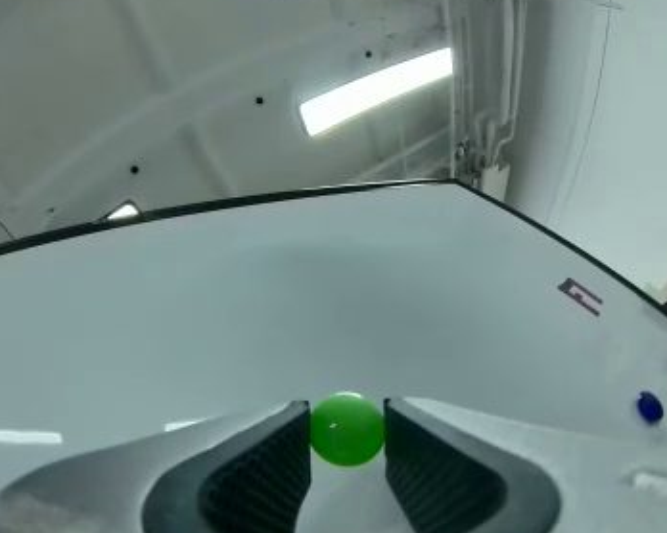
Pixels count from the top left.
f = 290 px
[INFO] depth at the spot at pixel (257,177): 221 cm.
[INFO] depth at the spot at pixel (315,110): 140 cm.
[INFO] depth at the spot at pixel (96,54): 121 cm.
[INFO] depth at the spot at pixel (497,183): 292 cm.
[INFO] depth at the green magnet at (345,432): 11 cm.
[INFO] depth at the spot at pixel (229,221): 31 cm.
